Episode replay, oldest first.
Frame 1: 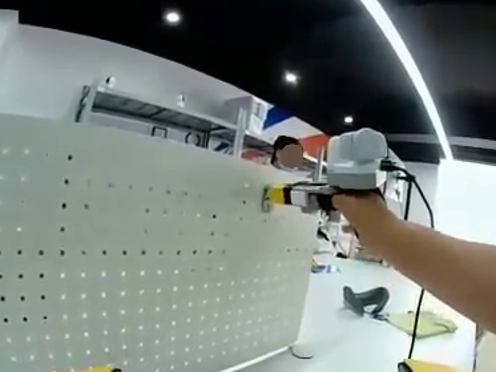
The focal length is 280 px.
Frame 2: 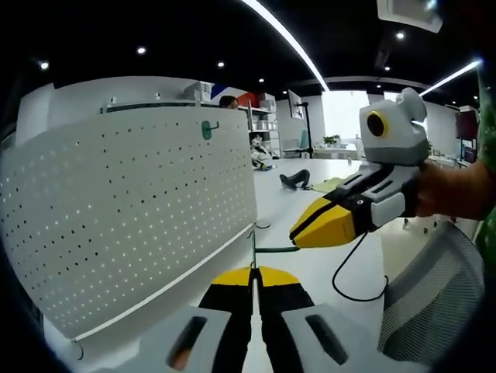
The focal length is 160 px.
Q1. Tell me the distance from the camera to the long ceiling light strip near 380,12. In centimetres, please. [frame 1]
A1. The depth is 157.6 centimetres.

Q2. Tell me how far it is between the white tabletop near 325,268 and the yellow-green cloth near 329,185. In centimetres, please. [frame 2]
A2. My estimate is 60.7 centimetres.

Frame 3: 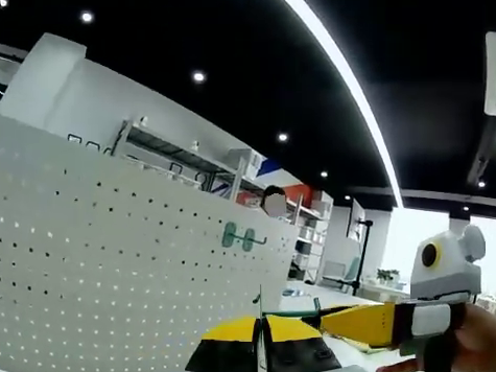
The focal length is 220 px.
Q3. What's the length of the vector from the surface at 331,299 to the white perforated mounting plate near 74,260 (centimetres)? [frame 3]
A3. They're about 159.7 centimetres apart.

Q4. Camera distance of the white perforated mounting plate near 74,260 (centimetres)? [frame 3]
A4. 20.2 centimetres from the camera.

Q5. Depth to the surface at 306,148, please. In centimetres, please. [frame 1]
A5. About 469.2 centimetres from the camera.

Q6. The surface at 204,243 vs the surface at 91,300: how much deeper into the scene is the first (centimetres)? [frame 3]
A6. 13.3 centimetres.

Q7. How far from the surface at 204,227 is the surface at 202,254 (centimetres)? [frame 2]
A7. The distance is about 7.2 centimetres.

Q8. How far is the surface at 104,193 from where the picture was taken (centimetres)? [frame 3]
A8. That's 23.7 centimetres.

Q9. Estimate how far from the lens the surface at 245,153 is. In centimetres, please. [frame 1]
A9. Around 368.4 centimetres.

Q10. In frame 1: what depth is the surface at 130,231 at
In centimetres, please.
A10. Roughly 31.0 centimetres.

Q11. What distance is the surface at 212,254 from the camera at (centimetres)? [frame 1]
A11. 39.2 centimetres from the camera.

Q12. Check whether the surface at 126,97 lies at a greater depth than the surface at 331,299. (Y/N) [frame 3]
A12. Y

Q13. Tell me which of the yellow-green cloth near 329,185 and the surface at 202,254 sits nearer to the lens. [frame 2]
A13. That's the surface at 202,254.

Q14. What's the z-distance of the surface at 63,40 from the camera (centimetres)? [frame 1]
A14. Its depth is about 205.8 centimetres.

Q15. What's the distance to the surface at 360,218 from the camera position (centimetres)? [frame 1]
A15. That's 32.2 centimetres.

